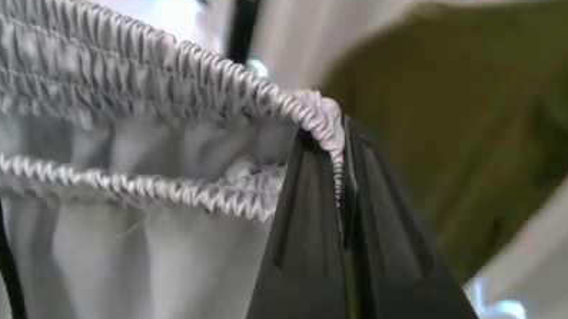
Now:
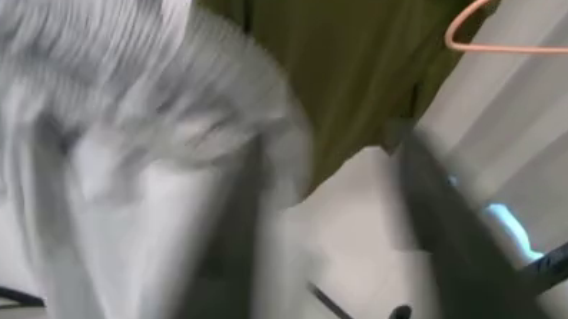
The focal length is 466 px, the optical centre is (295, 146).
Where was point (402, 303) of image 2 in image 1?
out of view
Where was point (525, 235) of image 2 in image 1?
out of view
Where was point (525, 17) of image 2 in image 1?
out of view
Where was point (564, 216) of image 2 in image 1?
out of view
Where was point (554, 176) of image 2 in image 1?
out of view
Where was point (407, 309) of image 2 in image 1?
out of view
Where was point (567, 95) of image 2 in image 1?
out of view
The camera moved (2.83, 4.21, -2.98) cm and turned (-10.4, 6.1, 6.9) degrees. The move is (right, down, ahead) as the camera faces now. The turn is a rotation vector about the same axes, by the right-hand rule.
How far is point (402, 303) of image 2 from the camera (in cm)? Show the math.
Match in image 1: out of view, so can't triangulate
Depth ≈ 117.9 cm
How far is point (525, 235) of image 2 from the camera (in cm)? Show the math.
Match in image 1: out of view, so can't triangulate
Depth ≈ 137.9 cm
